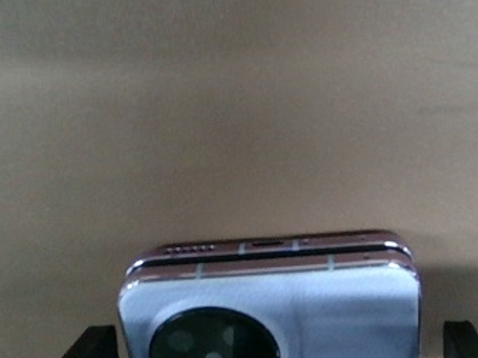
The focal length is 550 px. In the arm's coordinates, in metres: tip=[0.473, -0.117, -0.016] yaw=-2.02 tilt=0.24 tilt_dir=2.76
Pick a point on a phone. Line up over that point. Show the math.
Phone: pixel (275, 344)
Spot straight below the gripper: (281, 333)
Error right in the image ≈ -0.001 m
Error up in the image ≈ 0.018 m
Image right, in the arm's axes = (cos(yaw), sin(yaw)) = (cos(-2.02), sin(-2.02)) = (-0.434, -0.901)
Image up, in the arm's axes = (-sin(yaw), cos(yaw)) = (0.901, -0.434)
Move = error right × image right + error up × image up = -0.001 × (-0.434, -0.901) + 0.018 × (0.901, -0.434) = (0.017, -0.007) m
Goal = tip + move = (0.473, -0.117) + (0.017, -0.007) = (0.490, -0.124) m
Distance to move = √(0.017² + (-0.007)²) = 0.018 m
Lined up to begin with (within 0.02 m)? 0.018 < 0.02, so yes
